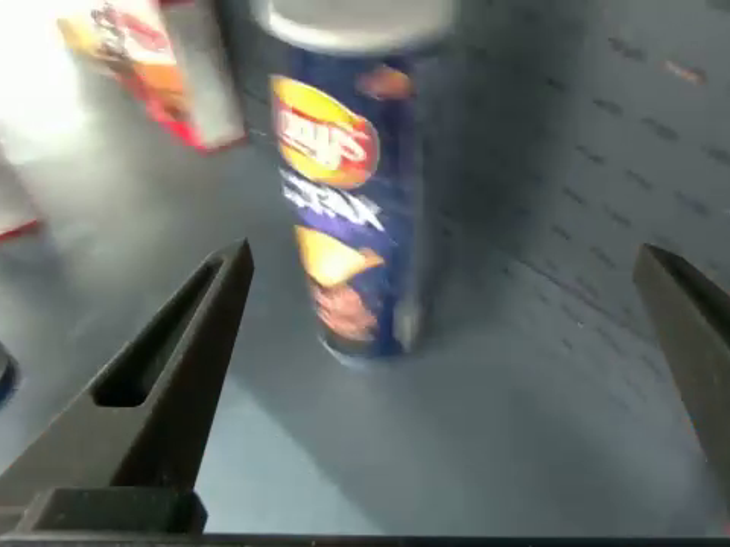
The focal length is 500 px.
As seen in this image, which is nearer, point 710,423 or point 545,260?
point 710,423

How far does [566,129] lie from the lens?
0.245 meters

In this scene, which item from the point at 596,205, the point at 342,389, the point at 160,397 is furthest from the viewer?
the point at 342,389

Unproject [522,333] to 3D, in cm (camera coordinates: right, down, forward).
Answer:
(11.3, 4.3, 35.0)

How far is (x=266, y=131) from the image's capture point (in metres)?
0.470

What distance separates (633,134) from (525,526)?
0.691ft

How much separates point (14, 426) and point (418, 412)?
24.0 centimetres

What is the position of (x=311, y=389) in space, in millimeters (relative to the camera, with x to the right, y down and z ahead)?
(-33, 74, 323)

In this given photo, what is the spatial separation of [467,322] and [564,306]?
0.073m

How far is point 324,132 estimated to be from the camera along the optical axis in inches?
8.29

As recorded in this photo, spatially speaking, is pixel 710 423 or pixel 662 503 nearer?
pixel 710 423

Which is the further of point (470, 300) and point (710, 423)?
point (470, 300)

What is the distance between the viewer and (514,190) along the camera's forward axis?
0.954ft

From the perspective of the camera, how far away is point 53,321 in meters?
0.370

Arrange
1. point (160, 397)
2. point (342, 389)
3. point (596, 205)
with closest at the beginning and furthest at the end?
1. point (160, 397)
2. point (596, 205)
3. point (342, 389)

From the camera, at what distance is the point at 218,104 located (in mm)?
458

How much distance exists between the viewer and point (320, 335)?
351 mm

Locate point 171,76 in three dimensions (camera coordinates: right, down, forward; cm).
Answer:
(-16.0, -16.5, 43.5)

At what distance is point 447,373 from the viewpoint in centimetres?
32.9

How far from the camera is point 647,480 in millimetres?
279

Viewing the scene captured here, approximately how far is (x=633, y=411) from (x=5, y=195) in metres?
0.470

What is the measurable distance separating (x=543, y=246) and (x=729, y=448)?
0.227m

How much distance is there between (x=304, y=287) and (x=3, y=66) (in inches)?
19.58
